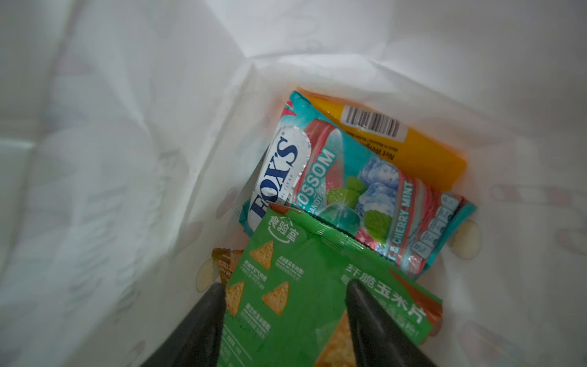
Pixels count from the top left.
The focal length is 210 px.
If I'm looking into the lens and want the orange packet at <397, 140> moved next to the green packet at <301, 286>, do I move it to my right or left? -> right
For someone being photographed and looking back at this camera, is the orange packet at <397, 140> on their left or right? -> left
